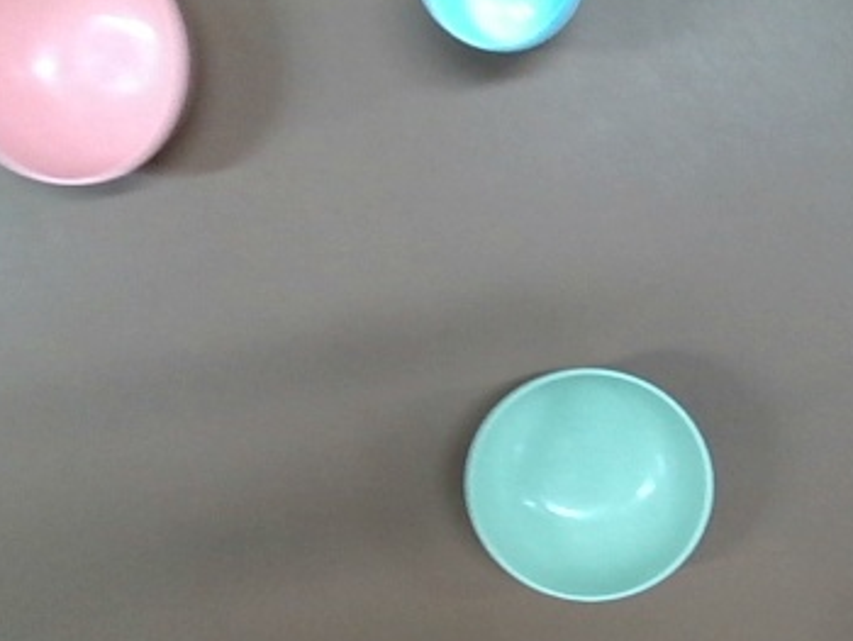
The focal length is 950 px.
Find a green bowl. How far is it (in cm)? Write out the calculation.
Location: (591, 469)
Edges: (466, 485), (712, 485)
Apparent span = 712 − 466 = 246 px
Real span ≈ 14.2 cm
Distance from the camera = focal length × real span / apparent span = 950 × 14.2 / 246 = 54.8 cm
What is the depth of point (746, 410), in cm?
55.3
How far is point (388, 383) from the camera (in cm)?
57.3
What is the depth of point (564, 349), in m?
0.557
